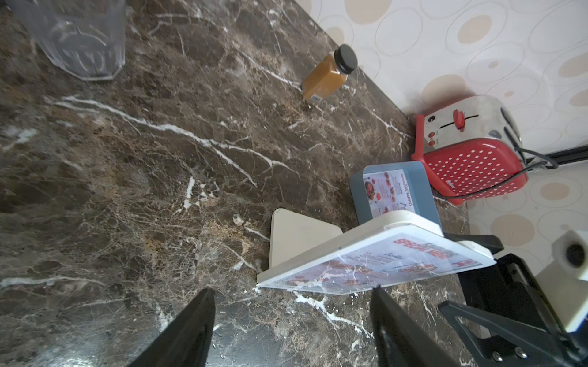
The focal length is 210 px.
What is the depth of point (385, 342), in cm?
8.1
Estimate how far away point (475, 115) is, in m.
0.504
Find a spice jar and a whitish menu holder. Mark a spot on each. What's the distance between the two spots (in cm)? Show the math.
Spice jar: at (325, 79), depth ≈ 35.7 cm
Whitish menu holder: at (397, 250), depth ≈ 17.4 cm
Offset across the image ≈ 22.4 cm
Depth offset = 35.7 - 17.4 = 18.3 cm
Straight-line distance = √(offset across the image² + depth offset²) = √(22.4² + 18.3²) = 28.9 cm
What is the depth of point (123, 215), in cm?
22.0
